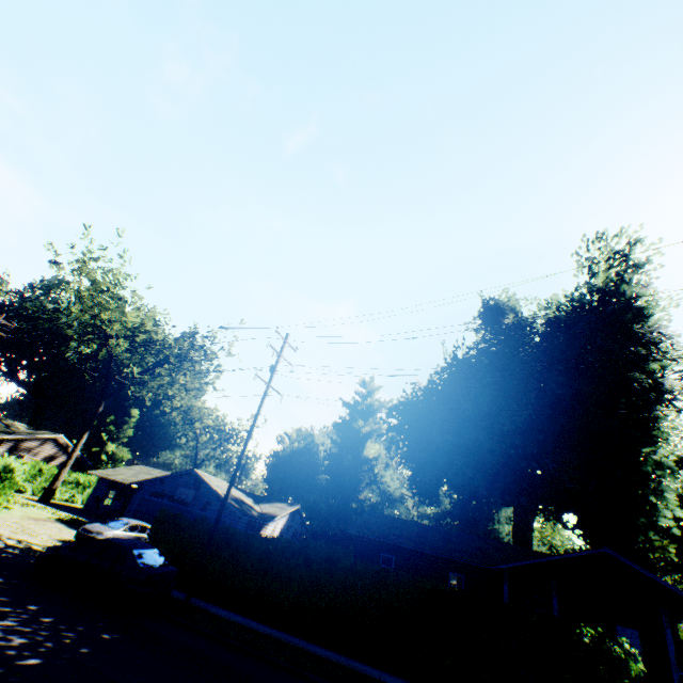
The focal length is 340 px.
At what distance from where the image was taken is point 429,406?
1355 inches

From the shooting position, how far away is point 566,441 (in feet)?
79.8

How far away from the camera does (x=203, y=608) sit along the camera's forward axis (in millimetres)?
12984

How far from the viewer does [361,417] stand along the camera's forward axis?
45.0 meters

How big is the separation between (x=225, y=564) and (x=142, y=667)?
7.79 meters

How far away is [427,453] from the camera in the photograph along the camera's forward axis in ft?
108

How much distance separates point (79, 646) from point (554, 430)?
2618 centimetres

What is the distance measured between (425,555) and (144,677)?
22786 millimetres

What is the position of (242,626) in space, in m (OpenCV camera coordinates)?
(-3.50, 10.14, 12.12)

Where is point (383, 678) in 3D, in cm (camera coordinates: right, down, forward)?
(136, 1083, 1098)

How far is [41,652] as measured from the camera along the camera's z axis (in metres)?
7.16

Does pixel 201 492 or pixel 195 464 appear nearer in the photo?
pixel 201 492

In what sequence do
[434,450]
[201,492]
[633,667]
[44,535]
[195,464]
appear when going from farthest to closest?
[195,464], [434,450], [201,492], [44,535], [633,667]

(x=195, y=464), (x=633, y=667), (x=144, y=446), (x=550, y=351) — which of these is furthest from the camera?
(x=144, y=446)

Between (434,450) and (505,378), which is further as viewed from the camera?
(434,450)

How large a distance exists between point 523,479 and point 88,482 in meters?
46.9

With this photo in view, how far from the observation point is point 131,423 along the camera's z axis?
204 feet

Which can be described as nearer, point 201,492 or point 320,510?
point 201,492

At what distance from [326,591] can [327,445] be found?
157ft

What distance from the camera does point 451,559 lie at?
25031mm

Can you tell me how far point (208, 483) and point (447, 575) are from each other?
19.2 meters

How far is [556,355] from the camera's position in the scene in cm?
2484

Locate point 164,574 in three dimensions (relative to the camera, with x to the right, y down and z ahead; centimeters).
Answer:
(-606, 801, 1173)
